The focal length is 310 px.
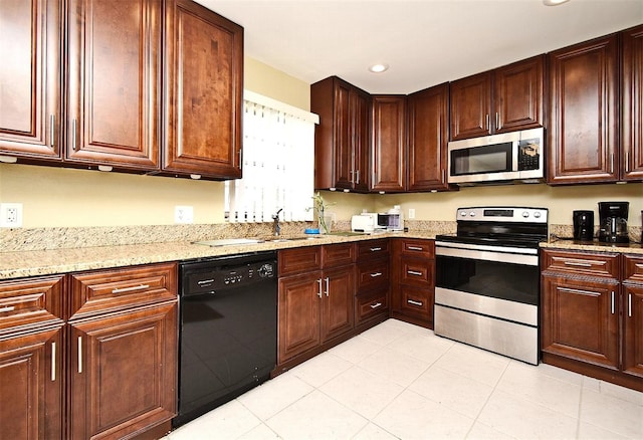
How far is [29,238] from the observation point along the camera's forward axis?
1.60m

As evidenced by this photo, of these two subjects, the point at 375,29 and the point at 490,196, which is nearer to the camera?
the point at 375,29

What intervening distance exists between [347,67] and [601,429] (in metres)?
3.03

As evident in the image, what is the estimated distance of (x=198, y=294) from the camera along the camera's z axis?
1628 millimetres

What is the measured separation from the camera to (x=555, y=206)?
2779 mm

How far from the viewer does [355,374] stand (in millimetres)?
2160

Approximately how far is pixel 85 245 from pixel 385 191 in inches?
108

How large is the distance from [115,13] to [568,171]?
3219 mm

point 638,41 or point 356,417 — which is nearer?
point 356,417

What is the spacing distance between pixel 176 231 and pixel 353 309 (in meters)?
1.59

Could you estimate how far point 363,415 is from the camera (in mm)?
1724

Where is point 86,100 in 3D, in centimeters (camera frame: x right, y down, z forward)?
(-116, -59, 152)

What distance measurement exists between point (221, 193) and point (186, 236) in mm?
442

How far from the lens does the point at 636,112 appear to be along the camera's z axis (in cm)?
216

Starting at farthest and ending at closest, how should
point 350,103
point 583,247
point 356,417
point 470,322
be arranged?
point 350,103, point 470,322, point 583,247, point 356,417

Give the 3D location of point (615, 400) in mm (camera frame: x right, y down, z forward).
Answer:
(1794, 1101, 1876)

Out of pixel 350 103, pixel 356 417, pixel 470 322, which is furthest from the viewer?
pixel 350 103

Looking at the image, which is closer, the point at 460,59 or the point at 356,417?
the point at 356,417

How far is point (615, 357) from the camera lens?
205 centimetres

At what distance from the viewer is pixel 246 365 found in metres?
1.89

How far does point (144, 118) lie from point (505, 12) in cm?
237

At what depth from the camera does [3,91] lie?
1.31m

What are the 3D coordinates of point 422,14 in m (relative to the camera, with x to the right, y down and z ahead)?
(0.67, -1.37, 2.05)
